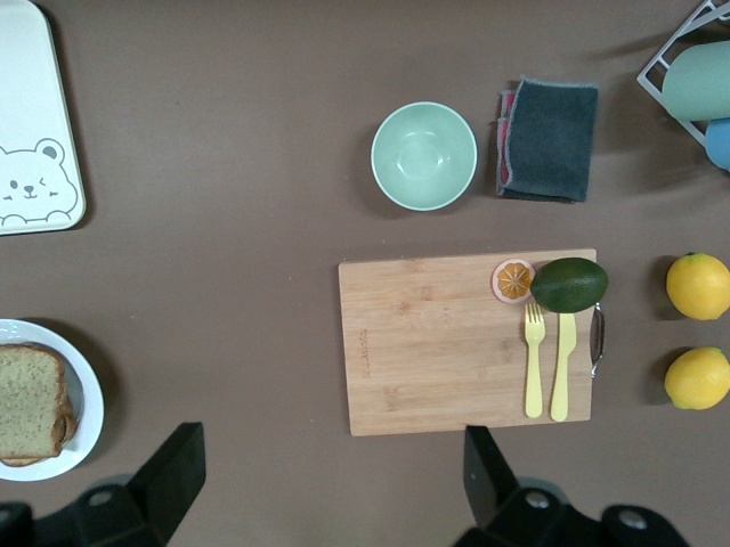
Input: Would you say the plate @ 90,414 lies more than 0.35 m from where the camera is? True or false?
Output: True.
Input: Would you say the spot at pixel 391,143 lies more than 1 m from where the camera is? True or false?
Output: False.
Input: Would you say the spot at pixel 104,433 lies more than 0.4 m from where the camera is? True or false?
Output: True.
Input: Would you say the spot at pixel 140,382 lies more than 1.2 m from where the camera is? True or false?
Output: False.
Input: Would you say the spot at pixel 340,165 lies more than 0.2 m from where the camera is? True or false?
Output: True.
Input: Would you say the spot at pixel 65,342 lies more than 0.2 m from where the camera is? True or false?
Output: True.
